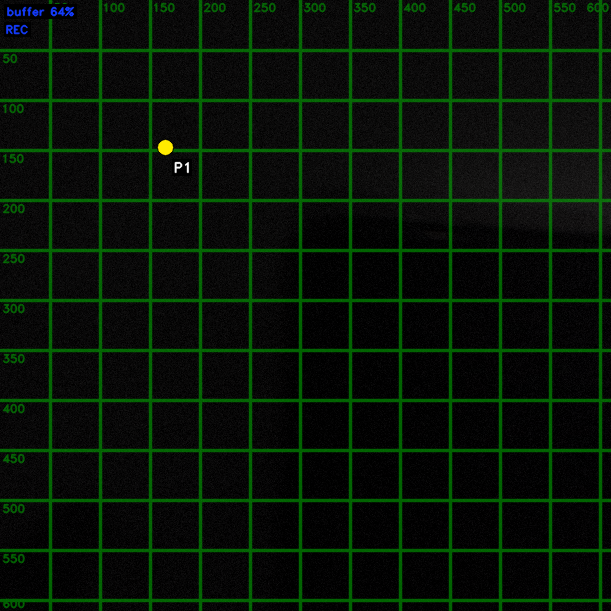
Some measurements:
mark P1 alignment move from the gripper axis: left: 21 mm; up: 73 mm
